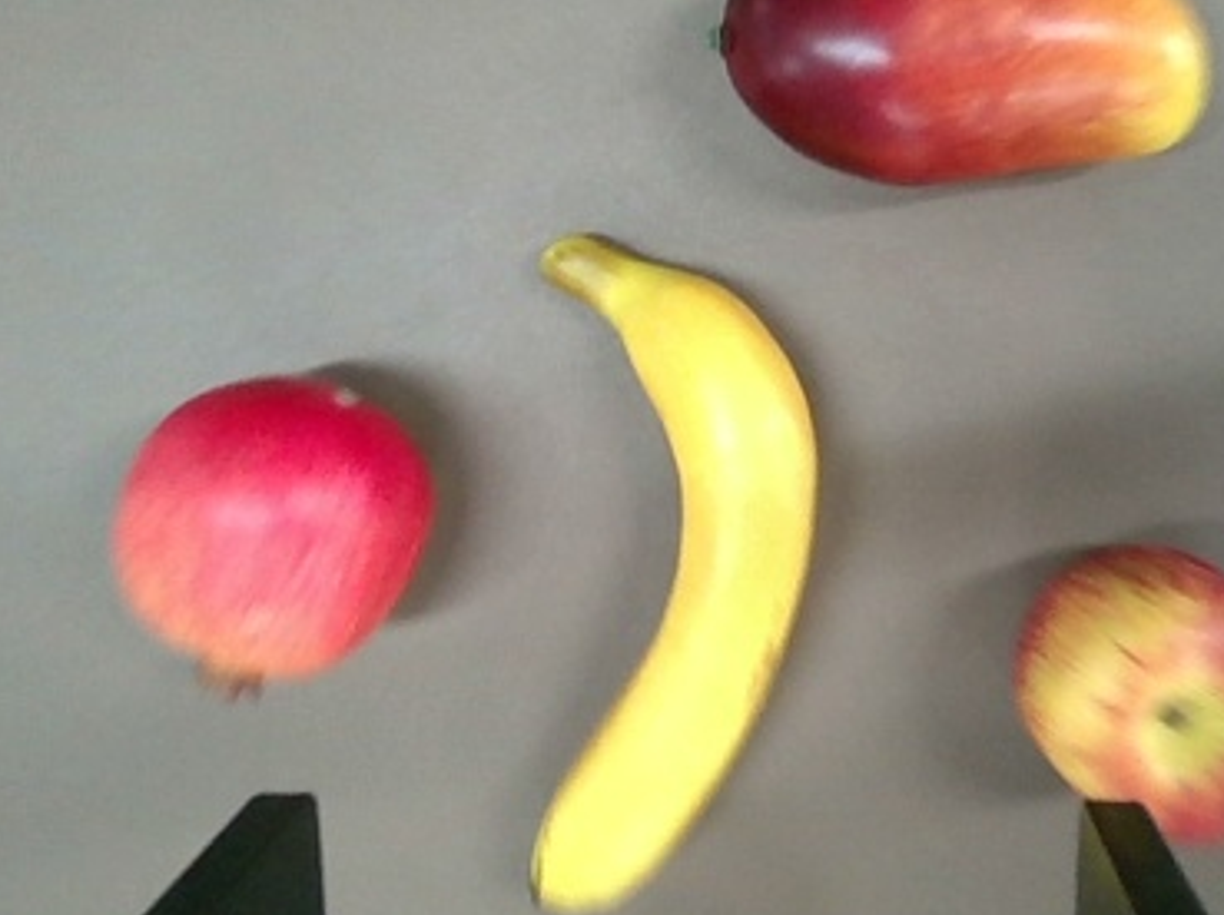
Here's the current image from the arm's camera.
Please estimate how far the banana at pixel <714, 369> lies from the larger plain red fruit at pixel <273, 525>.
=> ~116 mm
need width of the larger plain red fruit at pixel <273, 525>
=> ~77 mm
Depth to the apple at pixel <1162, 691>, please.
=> ~313 mm
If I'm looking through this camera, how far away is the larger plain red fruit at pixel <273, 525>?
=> ~311 mm
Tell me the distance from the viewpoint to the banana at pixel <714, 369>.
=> ~339 mm
